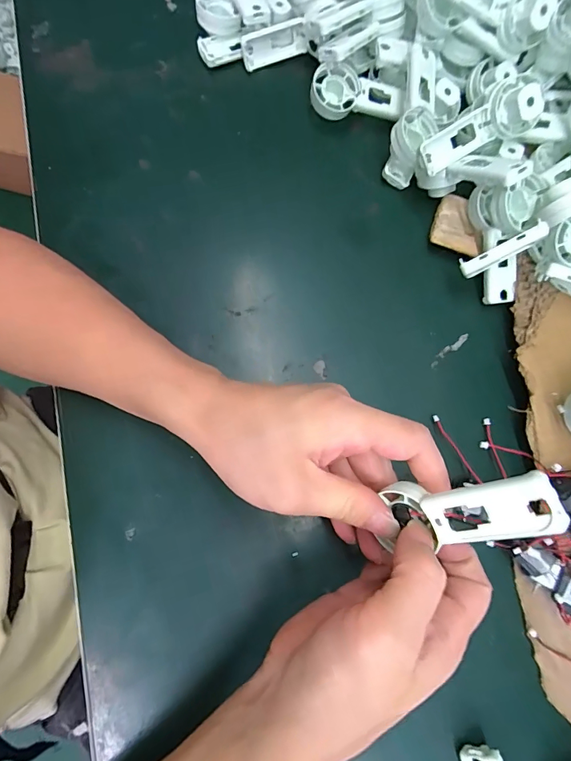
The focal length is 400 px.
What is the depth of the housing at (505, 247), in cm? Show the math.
Endpoints: (461, 272), (549, 227)
True size ~ 7.1 cm
Apparent size = sqrt((549 - 461)**2 + (272 - 227)**2) = 99 px
Distance from the camera = focal length * true size / apparent size = 400 * 7.1 / 99 = 28.7 cm
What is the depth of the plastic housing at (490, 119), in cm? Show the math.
Endpoints: (428, 174), (540, 84)
True size ~ 10.7 cm
Apparent size = sqrt((540 - 428)**2 + (174 - 84)**2) = 144 px
Distance from the camera = focal length * true size / apparent size = 400 * 10.7 / 144 = 29.7 cm
